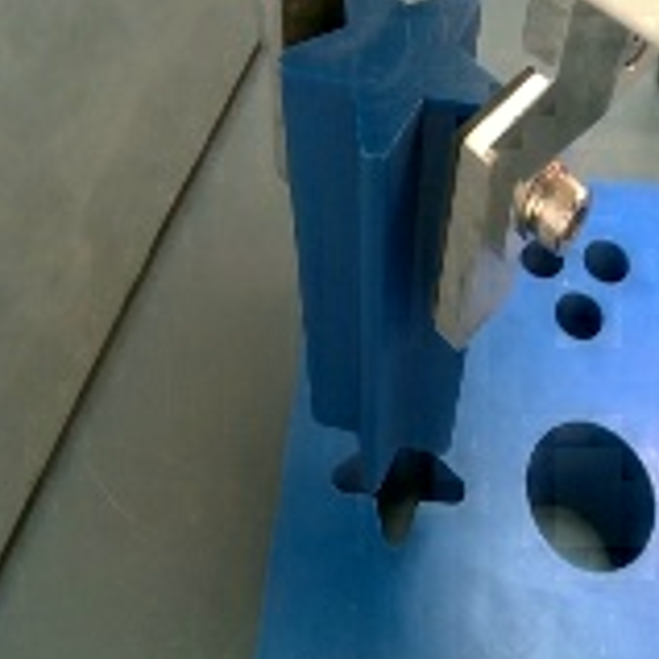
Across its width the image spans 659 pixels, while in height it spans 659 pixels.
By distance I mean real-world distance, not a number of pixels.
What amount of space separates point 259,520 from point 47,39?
208 mm

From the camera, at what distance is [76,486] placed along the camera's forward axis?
11.48 inches

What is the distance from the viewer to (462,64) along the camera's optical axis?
0.403ft

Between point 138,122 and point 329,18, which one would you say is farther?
point 138,122

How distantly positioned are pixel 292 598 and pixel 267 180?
8.42 inches

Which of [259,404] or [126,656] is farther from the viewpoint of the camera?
[259,404]

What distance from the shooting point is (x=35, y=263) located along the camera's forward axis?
0.304m

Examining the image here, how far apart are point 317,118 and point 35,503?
0.744ft

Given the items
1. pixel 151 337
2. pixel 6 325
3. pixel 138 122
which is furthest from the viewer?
pixel 138 122

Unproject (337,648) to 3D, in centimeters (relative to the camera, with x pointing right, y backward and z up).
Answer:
(0.3, -20.1, -7.5)

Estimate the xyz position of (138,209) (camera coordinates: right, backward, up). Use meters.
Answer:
(-0.101, -0.348, 0.048)

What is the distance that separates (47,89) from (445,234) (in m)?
0.269

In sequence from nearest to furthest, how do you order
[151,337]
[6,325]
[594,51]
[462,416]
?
1. [594,51]
2. [462,416]
3. [6,325]
4. [151,337]

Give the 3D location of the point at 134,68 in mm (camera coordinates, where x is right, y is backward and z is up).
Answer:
(-107, -360, 107)

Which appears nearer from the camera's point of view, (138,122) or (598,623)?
(598,623)

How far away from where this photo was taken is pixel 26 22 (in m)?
0.321

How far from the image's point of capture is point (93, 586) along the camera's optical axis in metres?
0.269

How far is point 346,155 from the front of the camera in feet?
0.410

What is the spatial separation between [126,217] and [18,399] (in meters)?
0.092

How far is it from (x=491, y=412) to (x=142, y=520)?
6.00 inches

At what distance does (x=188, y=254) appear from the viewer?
35.4 centimetres

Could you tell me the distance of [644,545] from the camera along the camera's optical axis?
0.218 m

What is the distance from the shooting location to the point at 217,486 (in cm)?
28.7
